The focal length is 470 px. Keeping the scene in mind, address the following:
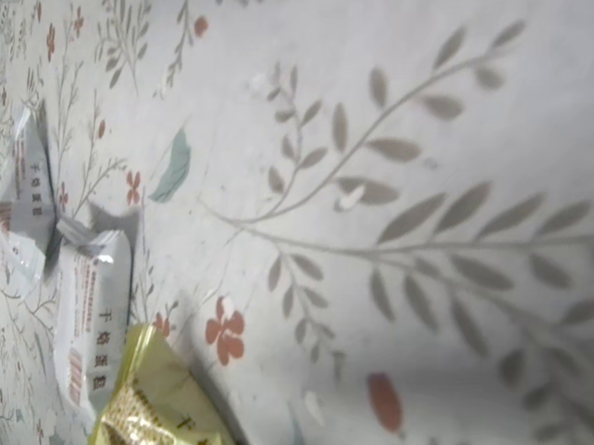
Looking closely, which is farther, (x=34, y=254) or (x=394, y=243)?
(x=34, y=254)

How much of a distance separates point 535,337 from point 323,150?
1.89 inches

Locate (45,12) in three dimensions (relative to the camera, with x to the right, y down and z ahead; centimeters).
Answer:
(-13.8, -10.7, 24.4)

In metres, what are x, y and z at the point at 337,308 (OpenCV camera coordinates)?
(0.007, 0.016, 0.093)

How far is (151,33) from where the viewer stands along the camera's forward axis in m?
0.15

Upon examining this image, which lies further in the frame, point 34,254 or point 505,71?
point 34,254

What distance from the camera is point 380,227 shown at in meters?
0.09

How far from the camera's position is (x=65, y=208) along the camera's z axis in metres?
0.22

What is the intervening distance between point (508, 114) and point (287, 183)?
45mm

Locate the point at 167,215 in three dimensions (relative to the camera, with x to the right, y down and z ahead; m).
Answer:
(-0.041, -0.002, 0.143)

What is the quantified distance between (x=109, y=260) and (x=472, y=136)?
0.12 m

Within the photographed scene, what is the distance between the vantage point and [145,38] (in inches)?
6.13

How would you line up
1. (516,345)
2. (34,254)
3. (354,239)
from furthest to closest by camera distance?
(34,254) → (354,239) → (516,345)

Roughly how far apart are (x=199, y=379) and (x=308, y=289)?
0.165 feet

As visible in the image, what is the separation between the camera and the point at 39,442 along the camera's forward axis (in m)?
0.25

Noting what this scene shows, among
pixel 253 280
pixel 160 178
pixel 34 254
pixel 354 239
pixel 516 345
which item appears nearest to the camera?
pixel 516 345

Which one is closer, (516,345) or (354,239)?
(516,345)

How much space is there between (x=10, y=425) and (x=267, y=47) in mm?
351

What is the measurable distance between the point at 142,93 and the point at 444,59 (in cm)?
10.9

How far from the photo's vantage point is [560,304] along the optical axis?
6.7 cm

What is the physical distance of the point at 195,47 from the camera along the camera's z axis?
133 millimetres

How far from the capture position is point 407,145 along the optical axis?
8.4 cm

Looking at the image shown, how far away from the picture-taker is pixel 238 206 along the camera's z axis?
0.12 meters
